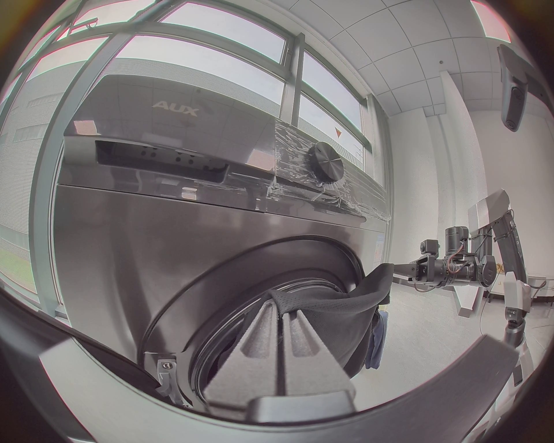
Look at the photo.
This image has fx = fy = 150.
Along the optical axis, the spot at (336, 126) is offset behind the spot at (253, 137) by 130.9 centimetres.
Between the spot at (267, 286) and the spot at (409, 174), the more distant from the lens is the spot at (409, 174).
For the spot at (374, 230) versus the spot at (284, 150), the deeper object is the spot at (374, 230).
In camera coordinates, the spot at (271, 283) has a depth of 17.9 centimetres.
